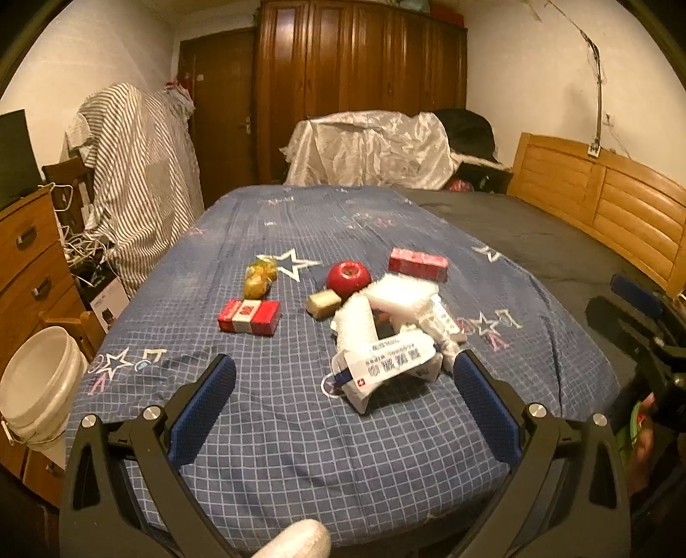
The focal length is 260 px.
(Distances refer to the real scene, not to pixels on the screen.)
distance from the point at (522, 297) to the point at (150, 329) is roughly 73 cm
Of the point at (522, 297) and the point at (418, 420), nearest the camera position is the point at (418, 420).
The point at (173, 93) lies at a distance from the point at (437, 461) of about 276 cm.
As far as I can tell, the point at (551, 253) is 73 cm from the camera.
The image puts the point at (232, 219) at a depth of 82 cm.
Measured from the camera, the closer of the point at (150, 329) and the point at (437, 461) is the point at (437, 461).
